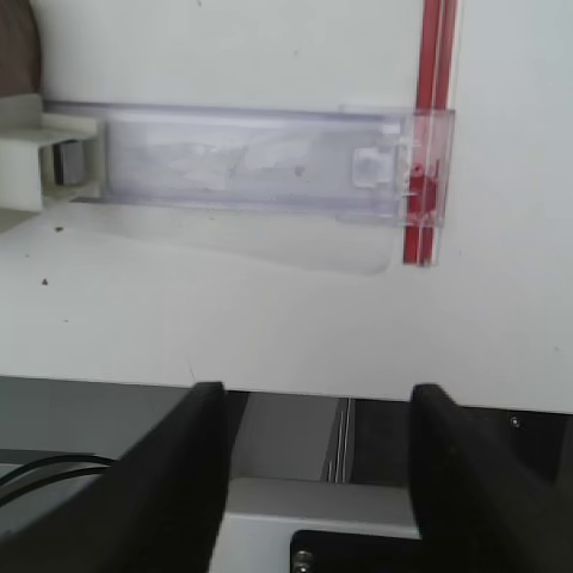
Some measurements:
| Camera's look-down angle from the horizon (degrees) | 68 |
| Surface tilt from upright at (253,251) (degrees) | 90 |
